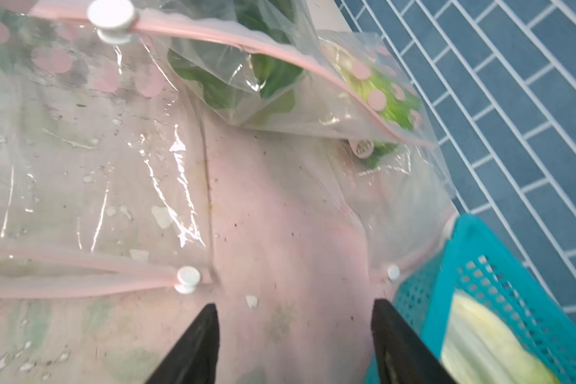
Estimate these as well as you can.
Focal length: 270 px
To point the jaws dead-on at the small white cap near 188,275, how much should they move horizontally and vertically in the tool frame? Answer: left by 8.2 centimeters, down by 8.6 centimeters
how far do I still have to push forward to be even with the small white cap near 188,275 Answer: 9.0 centimeters
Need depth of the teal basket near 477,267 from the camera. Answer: 27.7 centimeters
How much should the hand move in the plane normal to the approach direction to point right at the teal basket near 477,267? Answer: right by 19.0 centimeters, down by 12.9 centimeters
